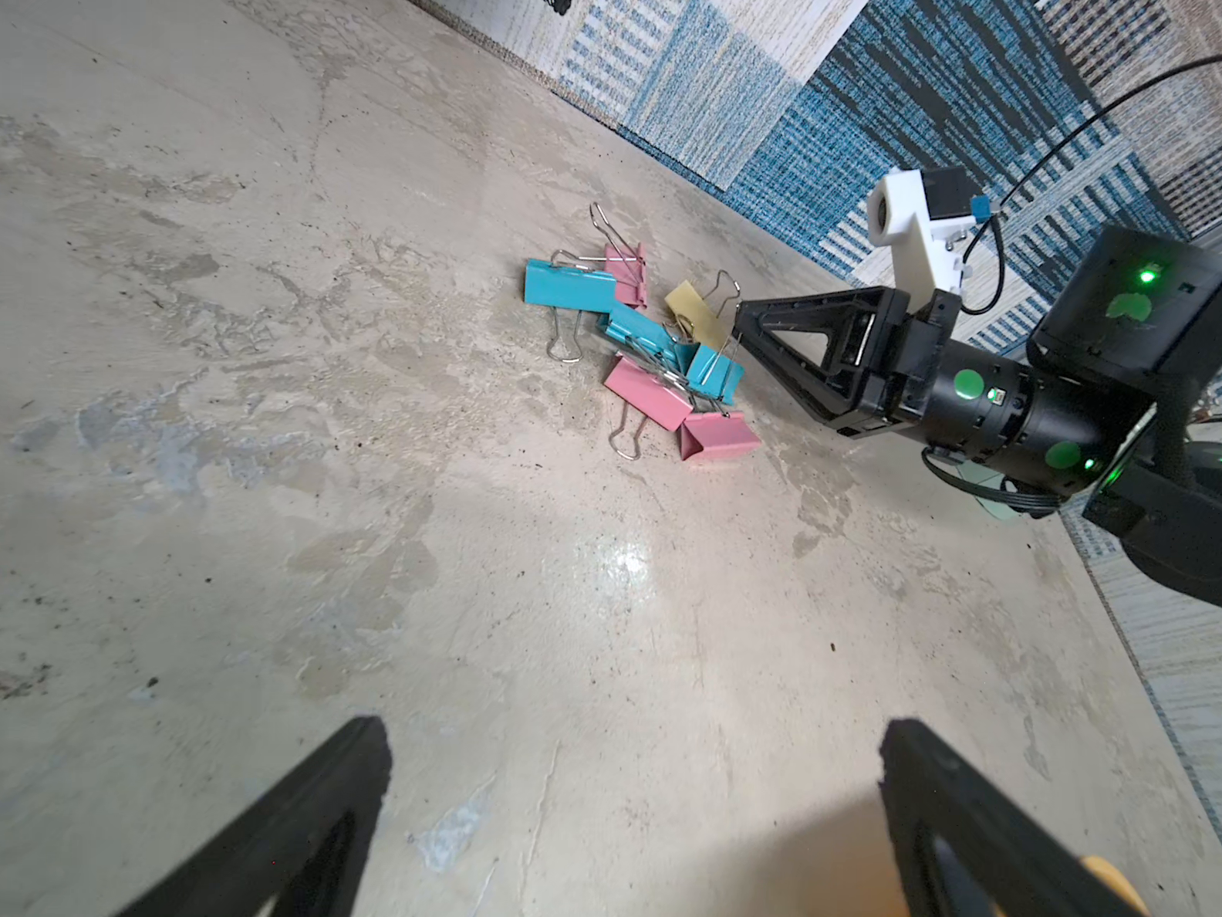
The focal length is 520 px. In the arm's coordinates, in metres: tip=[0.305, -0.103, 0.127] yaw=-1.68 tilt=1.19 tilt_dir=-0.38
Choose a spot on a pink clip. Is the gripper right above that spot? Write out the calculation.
Pink clip: at (713, 435)
Spot straight below the gripper: (453, 797)
Error right in the image ≈ 0.108 m
Error up in the image ≈ 0.171 m
Image right, in the arm's axes = (cos(yaw), sin(yaw)) = (cos(-1.68), sin(-1.68)) = (-0.109, -0.994)
Image up, in the arm's axes = (-sin(yaw), cos(yaw)) = (0.994, -0.109)
Move = error right × image right + error up × image up = 0.108 × (-0.109, -0.994) + 0.171 × (0.994, -0.109) = (0.158, -0.126) m
New position = tip + move = (0.305, -0.103) + (0.158, -0.126) = (0.463, -0.229) m
Distance to move = √(0.158² + (-0.126)²) = 0.202 m
Lined up (within 0.02 m)? 0.202 ≥ 0.02, so no
